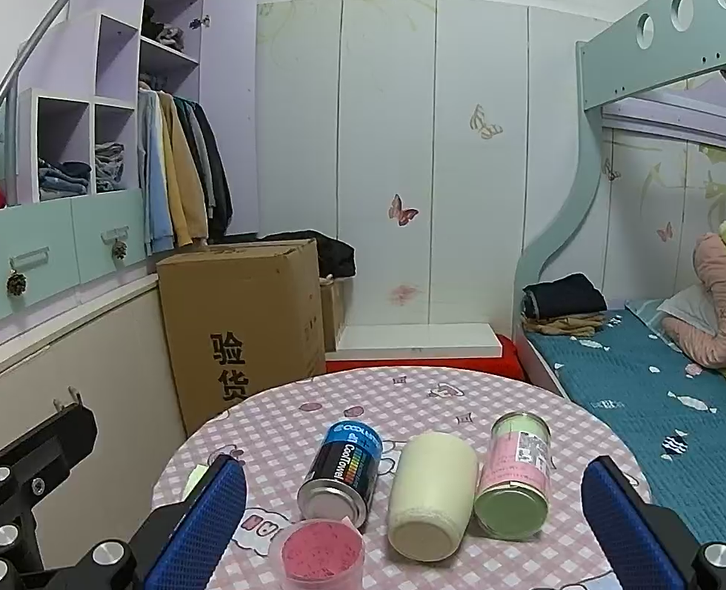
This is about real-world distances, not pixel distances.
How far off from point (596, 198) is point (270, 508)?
1859mm

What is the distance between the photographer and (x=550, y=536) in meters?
0.35

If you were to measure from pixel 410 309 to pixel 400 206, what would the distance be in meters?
0.45

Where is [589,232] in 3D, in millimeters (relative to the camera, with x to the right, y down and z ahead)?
(976, -291, 1811)

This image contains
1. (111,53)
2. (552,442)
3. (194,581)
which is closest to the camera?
(194,581)

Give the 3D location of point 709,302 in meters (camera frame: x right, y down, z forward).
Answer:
(1.258, -0.003, 1.324)

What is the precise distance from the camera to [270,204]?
1920 mm

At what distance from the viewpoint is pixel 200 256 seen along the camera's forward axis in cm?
131.1

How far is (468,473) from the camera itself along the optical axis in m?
0.37

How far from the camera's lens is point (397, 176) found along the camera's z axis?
185.2cm

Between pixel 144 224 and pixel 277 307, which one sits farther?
pixel 144 224

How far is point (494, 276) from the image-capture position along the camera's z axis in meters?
1.91

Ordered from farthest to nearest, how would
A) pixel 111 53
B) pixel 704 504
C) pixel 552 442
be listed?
pixel 111 53
pixel 704 504
pixel 552 442

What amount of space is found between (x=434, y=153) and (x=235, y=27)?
3.379 feet

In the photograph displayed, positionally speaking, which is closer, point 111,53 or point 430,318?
point 111,53

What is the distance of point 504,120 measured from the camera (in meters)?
1.75

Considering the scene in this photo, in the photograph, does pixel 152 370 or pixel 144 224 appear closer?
pixel 152 370

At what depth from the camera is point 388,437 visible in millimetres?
551

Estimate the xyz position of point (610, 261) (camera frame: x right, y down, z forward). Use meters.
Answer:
(1.095, -0.170, 1.830)

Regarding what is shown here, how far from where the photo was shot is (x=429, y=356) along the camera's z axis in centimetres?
167.9

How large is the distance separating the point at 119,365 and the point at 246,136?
1100 millimetres

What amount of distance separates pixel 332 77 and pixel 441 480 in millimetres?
1786

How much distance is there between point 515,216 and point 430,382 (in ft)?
4.42
